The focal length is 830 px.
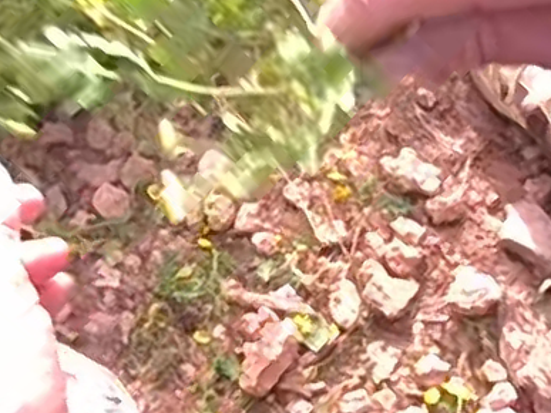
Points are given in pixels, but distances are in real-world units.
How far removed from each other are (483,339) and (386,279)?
0.078 meters

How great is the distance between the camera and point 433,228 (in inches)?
23.66

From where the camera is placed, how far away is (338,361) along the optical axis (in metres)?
0.570

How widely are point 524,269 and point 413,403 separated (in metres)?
0.122

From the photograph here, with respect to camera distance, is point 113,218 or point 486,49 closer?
point 486,49

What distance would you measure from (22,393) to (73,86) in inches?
5.11

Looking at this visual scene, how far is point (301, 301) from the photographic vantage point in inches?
23.19

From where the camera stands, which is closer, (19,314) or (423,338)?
(19,314)

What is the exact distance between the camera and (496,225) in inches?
23.47

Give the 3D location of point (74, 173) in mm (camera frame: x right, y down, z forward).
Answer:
(-153, -26, 638)

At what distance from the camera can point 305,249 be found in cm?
60.4

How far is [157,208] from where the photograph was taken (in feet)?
2.052

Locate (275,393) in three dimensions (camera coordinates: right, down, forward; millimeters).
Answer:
(0, 129, 566)

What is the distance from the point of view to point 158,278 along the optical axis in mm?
603

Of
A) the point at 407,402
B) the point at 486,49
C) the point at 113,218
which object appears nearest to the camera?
the point at 486,49

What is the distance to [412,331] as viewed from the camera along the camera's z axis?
22.65 inches

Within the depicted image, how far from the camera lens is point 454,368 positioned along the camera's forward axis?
22.21 inches

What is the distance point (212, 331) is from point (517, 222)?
23.0cm

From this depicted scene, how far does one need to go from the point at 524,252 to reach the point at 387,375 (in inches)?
5.03

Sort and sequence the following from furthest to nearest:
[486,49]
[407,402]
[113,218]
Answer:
[113,218], [407,402], [486,49]

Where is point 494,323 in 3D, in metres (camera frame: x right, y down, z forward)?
(0.152, 0.082, 0.568)

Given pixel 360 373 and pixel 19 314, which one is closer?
pixel 19 314

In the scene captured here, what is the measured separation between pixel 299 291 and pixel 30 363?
0.391 metres
